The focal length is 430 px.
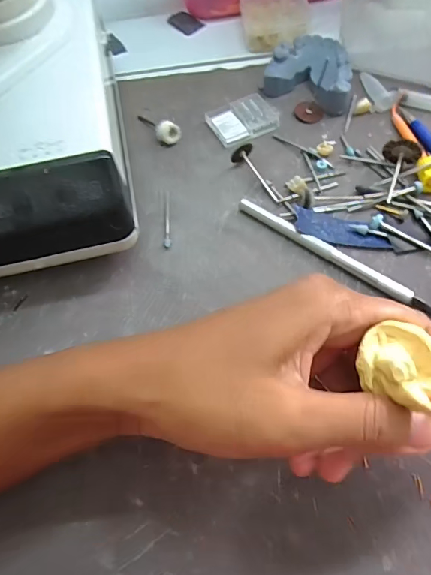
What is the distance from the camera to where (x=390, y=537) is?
0.186 metres

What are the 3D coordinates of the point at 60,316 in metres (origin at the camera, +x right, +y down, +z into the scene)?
(-0.088, 0.016, 0.244)

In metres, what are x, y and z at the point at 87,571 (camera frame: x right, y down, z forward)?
(-0.055, 0.123, 0.185)

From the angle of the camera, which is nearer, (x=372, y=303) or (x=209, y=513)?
(x=372, y=303)

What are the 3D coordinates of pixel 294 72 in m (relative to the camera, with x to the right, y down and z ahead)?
(0.060, -0.162, 0.323)

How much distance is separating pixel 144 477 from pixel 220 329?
0.297 ft

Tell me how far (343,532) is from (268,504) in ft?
0.111

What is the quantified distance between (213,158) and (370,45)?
16.9cm

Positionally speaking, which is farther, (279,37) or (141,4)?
(141,4)

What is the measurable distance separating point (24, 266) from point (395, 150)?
9.25 inches

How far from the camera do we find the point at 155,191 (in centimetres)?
28.5

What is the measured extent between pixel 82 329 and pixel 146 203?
0.306 ft

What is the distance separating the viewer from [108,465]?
20.4cm

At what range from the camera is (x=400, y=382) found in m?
0.147

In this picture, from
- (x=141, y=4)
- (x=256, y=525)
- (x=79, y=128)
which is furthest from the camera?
(x=141, y=4)

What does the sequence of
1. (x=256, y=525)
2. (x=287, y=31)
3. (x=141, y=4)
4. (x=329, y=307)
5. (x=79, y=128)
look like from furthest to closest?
(x=141, y=4), (x=287, y=31), (x=79, y=128), (x=256, y=525), (x=329, y=307)

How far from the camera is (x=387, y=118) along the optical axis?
30.7 centimetres

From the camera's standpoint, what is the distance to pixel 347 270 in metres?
0.247

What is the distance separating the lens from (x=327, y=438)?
142 mm

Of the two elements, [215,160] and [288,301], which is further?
[215,160]

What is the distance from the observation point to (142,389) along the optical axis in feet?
0.512

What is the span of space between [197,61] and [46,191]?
0.698ft

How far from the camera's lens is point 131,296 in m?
0.248
